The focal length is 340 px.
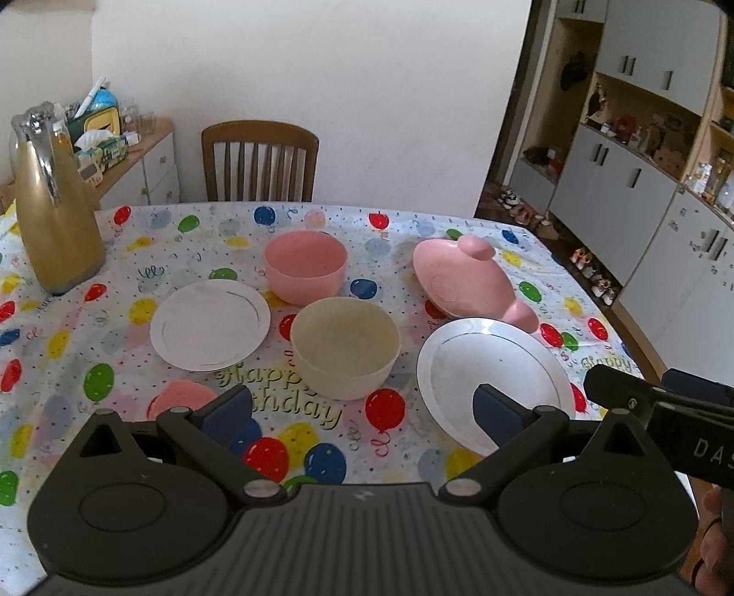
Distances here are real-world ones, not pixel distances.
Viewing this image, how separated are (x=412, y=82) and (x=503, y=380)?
113.6cm

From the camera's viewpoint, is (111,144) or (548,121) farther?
(548,121)

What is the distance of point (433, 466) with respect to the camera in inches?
12.20

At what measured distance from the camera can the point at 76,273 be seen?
1.296 feet

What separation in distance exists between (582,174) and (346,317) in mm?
2538

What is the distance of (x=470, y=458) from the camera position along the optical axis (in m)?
0.318

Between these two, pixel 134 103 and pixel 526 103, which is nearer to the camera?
pixel 134 103

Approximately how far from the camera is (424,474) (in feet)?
0.995

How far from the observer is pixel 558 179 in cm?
233.9

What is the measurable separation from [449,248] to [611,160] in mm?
2148

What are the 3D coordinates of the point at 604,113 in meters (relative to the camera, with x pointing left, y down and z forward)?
(-1.888, -1.500, 1.865)

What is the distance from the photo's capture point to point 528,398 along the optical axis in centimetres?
37.9

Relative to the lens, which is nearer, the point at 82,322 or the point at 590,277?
the point at 82,322

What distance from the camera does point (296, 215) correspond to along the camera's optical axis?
61.0 cm

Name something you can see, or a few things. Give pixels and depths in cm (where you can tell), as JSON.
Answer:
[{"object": "cream round bowl", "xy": [345, 350], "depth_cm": 38.5}, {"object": "balloon-printed birthday tablecloth", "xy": [114, 339], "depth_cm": 35.3}, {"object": "pink round bowl", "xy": [305, 265], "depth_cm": 48.8}, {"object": "small flat pink saucer", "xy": [180, 398]}, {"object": "smaller white plate", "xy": [210, 324], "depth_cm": 39.6}, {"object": "tall gold jug", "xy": [52, 215]}]

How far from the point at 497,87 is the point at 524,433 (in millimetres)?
1449

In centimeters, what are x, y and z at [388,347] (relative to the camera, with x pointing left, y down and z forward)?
(-2.7, 4.5, 36.5)

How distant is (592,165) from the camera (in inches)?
75.97
